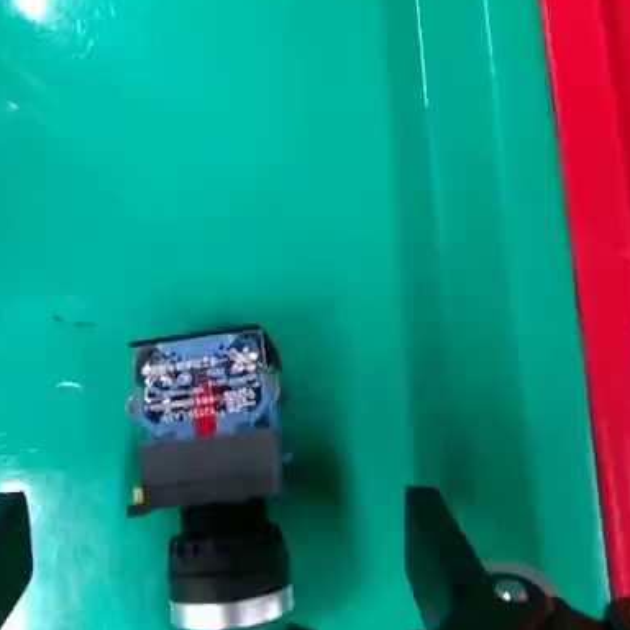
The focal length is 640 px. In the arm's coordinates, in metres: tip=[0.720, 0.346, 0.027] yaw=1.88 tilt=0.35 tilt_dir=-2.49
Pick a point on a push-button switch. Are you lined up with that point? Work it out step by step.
Push-button switch: pixel (212, 450)
Going straight down, the gripper lands at: (223, 494)
Gap right in the picture ≈ 0.000 m
Gap up in the picture ≈ 0.012 m
Picture right, in the arm's axes = (cos(yaw), sin(yaw)) = (cos(1.88), sin(1.88)) = (-0.304, 0.953)
Picture up, in the arm's axes = (-sin(yaw), cos(yaw)) = (-0.953, -0.304)
Move = gap right · picture right + gap up · picture up = 0.000 · (-0.304, 0.953) + 0.012 · (-0.953, -0.304) = (-0.011, -0.004) m
Target = tip + move = (0.720, 0.346) + (-0.011, -0.004) = (0.709, 0.342) m
Length of the move = √((-0.011)² + (-0.004)²) = 0.012 m
Lined up (within 0.02 m)? 0.012 < 0.02, so yes
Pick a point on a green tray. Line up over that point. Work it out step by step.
Green tray: pixel (58, 255)
Going straight down, the gripper lands at: (223, 494)
Gap right in the picture ≈ -0.053 m
Gap up in the picture ≈ 0.066 m
Picture right, in the arm's axes = (cos(yaw), sin(yaw)) = (cos(1.88), sin(1.88)) = (-0.304, 0.953)
Picture up, in the arm's axes = (-sin(yaw), cos(yaw)) = (-0.953, -0.304)
Move = gap right · picture right + gap up · picture up = -0.053 · (-0.304, 0.953) + 0.066 · (-0.953, -0.304) = (-0.047, -0.071) m
Target = tip + move = (0.720, 0.346) + (-0.047, -0.071) = (0.673, 0.275) m
Length of the move = √((-0.047)² + (-0.071)²) = 0.085 m
Lined up before the move (within 0.02 m)? 0.085 ≥ 0.02, so no
